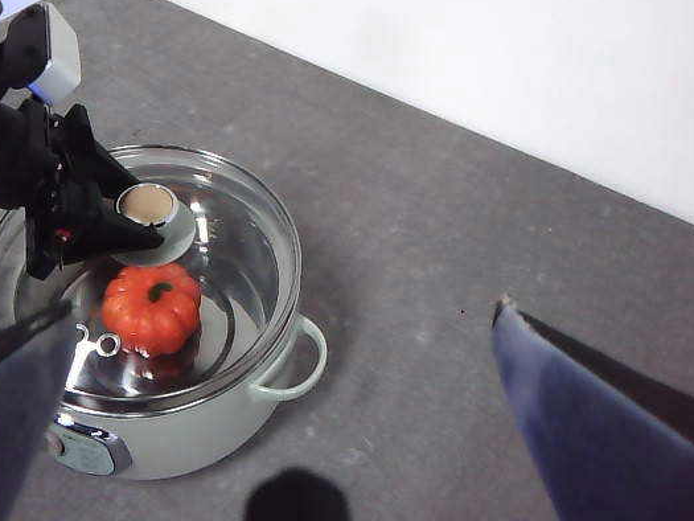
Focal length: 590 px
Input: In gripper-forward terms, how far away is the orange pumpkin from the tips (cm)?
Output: 29.5 centimeters ahead.
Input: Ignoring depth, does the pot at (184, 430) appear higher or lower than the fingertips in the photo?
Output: The pot at (184, 430) is lower in the photo.
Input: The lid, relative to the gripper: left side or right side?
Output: That's left.
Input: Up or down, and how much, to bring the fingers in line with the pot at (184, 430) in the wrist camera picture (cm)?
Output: Looks like 22.5 centimeters down.
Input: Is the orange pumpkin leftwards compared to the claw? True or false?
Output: true
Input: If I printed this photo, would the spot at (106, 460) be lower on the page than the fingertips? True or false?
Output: True.
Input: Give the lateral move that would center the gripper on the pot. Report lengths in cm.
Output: About 7.0 centimeters left, I think.
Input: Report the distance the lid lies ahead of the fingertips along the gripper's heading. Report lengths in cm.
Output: Something like 37.9 centimeters.
